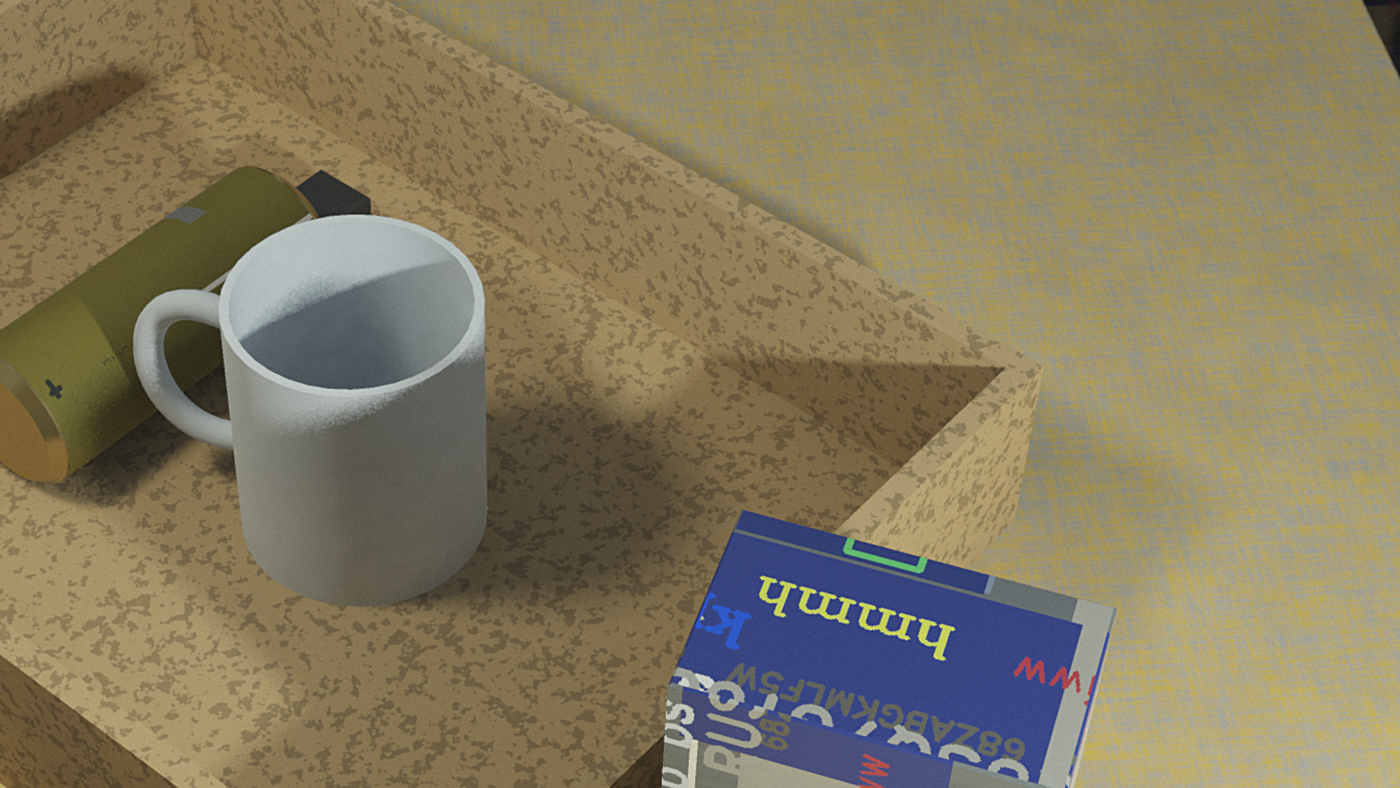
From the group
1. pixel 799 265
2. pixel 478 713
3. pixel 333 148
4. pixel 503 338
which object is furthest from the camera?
pixel 333 148

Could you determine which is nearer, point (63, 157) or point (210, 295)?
point (210, 295)

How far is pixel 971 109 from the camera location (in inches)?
43.57

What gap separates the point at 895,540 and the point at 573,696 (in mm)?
116

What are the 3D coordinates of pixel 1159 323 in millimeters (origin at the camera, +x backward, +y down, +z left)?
(-1024, -26, -171)

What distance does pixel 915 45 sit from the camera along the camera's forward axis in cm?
113.4

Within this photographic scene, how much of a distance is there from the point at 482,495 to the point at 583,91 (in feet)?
0.801

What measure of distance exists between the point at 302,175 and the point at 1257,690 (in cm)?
41.1

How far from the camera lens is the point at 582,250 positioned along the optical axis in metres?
1.010

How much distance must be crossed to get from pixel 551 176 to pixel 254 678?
0.224m

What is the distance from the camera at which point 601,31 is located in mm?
1131

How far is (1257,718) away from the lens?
35.20 inches

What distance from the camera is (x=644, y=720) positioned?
0.788 m

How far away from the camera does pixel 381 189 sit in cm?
105.2

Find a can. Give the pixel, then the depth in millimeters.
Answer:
[94, 319], 921 millimeters

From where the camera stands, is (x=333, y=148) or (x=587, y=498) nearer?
(x=587, y=498)

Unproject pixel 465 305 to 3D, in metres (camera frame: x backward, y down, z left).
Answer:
(-0.889, -0.029, 0.076)

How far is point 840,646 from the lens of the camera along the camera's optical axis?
689mm
